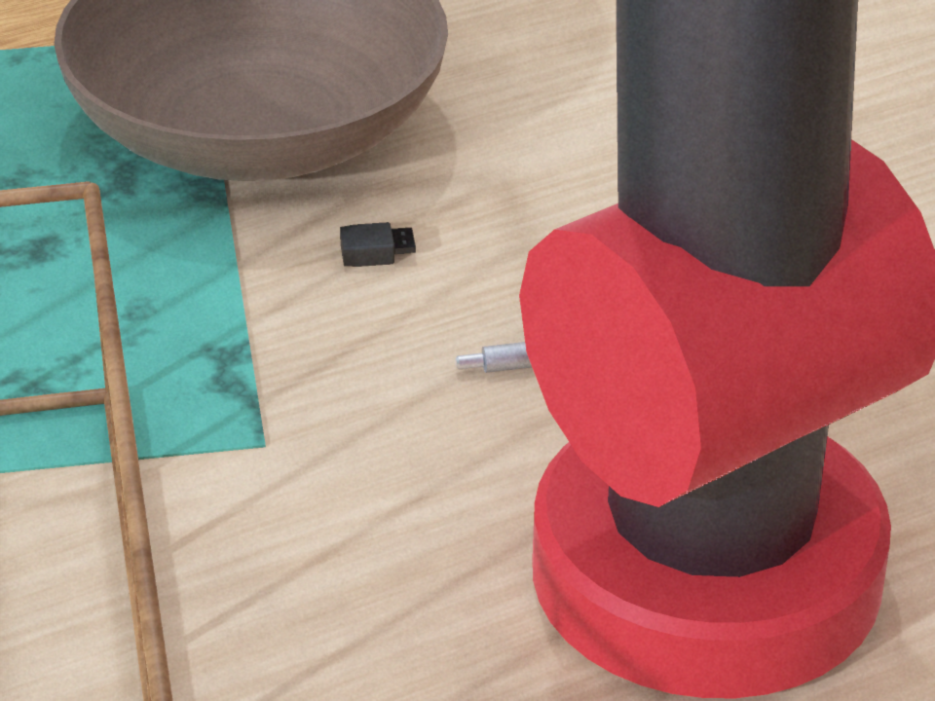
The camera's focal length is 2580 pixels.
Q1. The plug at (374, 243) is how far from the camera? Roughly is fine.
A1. Around 41 inches.

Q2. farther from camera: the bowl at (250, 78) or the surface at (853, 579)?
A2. The bowl at (250, 78).

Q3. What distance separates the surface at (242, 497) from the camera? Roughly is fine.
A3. Around 37 inches.

